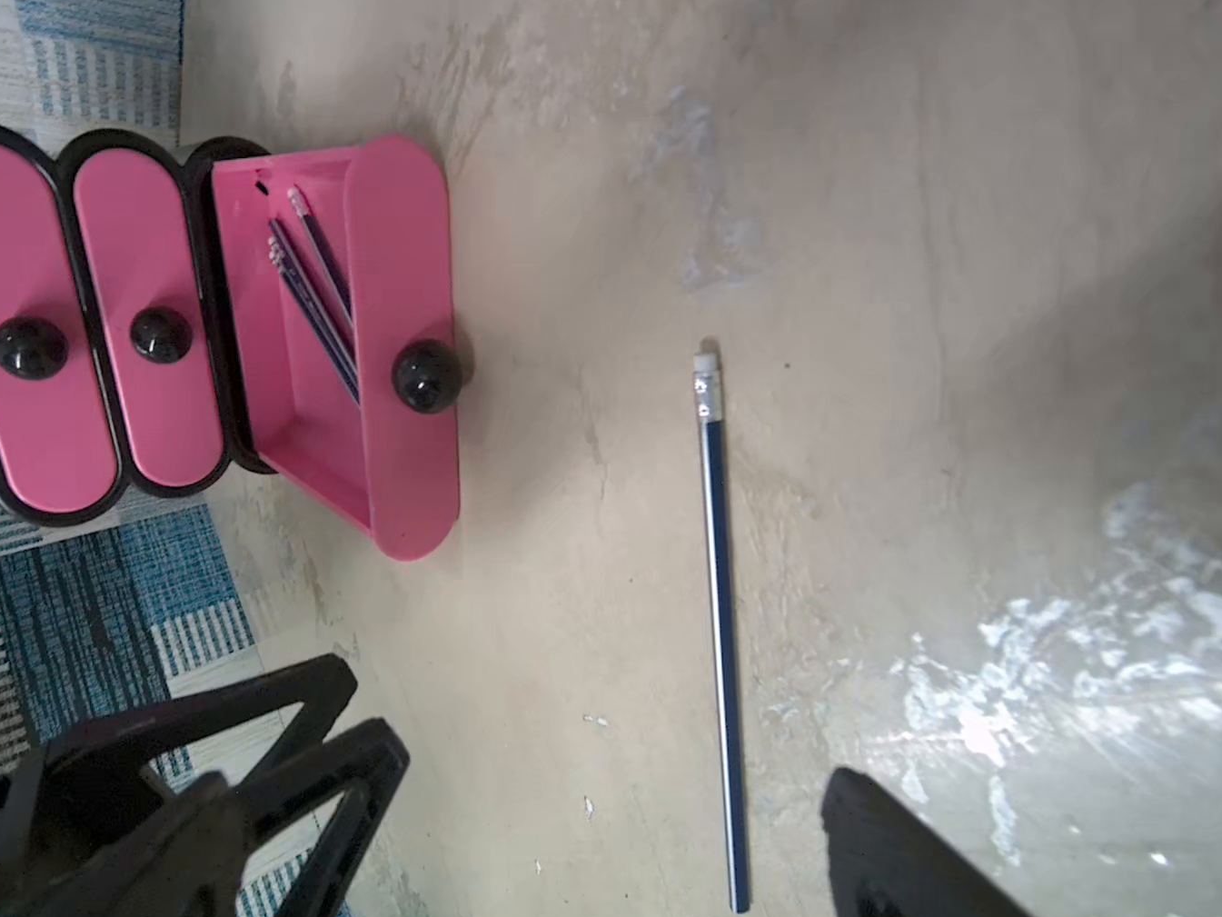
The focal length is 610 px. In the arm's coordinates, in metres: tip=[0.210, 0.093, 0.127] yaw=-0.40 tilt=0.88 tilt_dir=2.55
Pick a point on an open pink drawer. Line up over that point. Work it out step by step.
Open pink drawer: at (406, 453)
Spot straight below the gripper: (866, 576)
Error right in the picture: about -0.188 m
Error up in the picture: about -0.006 m (as if seen from straight overhead; perspective puts the point's pixel above the landing spot)
Picture right, in the arm's axes = (cos(yaw), sin(yaw)) = (cos(-0.40), sin(-0.40)) = (0.921, -0.389)
Picture up, in the arm's axes = (-sin(yaw), cos(yaw)) = (0.389, 0.921)
Move = error right * picture right + error up * picture up = -0.188 * (0.921, -0.389) + (-0.006) * (0.389, 0.921) = (-0.175, 0.068) m
Target = tip + move = (0.210, 0.093) + (-0.175, 0.068) = (0.035, 0.161) m
Length of the move = sqrt((-0.175)^2 + 0.068^2) = 0.188 m
Already lined up (within 0.02 m)? 0.188 >= 0.02, so no
